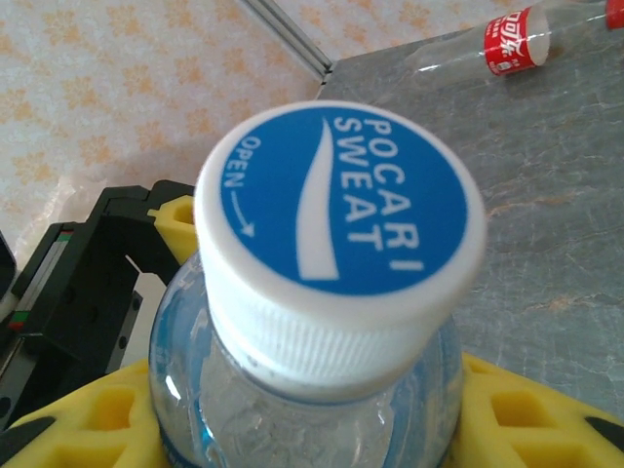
**How much greater is the camera distance to pixel (492, 328) than to pixel (70, 300)?**
20.1 centimeters

**Give me the range from the camera to pixel (60, 439).**
5.8 centimeters

**Pixel (492, 328) is how far from pixel (461, 432)?**
30.7 centimeters

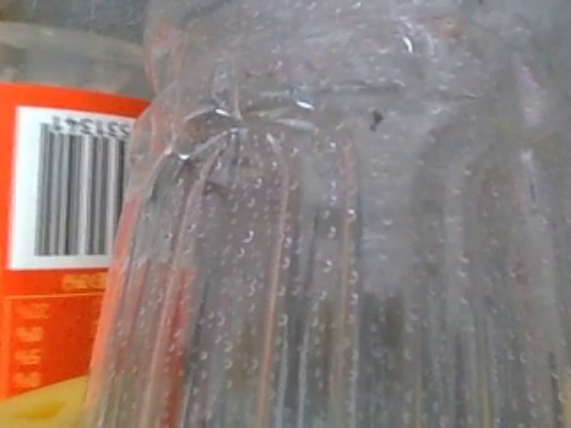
**How much greater is the camera distance to pixel (13, 359) than to pixel (246, 308)?**
3.8 centimeters

**Give me the range from the camera to pixel (16, 276).**
10.4 centimeters

**Pixel (513, 366) is how far from pixel (138, 30)?**
13.0 centimeters

